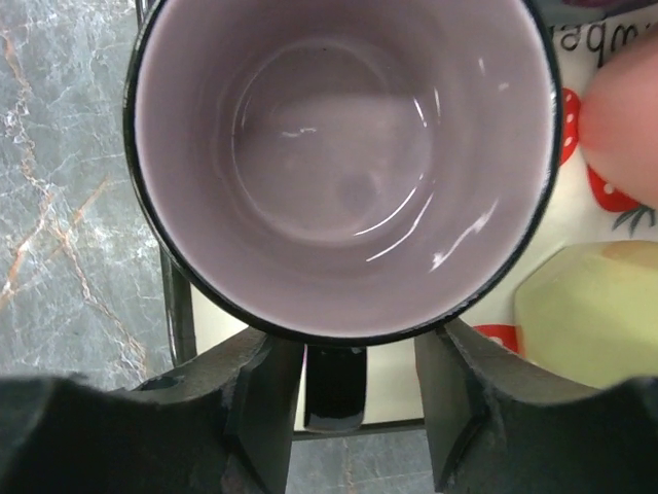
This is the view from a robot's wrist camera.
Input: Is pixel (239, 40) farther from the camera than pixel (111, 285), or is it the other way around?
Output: pixel (111, 285)
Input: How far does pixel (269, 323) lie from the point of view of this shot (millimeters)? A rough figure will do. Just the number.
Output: 93
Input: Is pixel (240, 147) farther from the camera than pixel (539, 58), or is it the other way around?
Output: pixel (240, 147)
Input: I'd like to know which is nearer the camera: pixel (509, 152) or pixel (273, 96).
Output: pixel (509, 152)
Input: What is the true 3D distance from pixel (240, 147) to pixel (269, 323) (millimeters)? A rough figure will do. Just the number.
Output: 60
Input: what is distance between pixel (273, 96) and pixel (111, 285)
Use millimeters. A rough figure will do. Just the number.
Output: 105
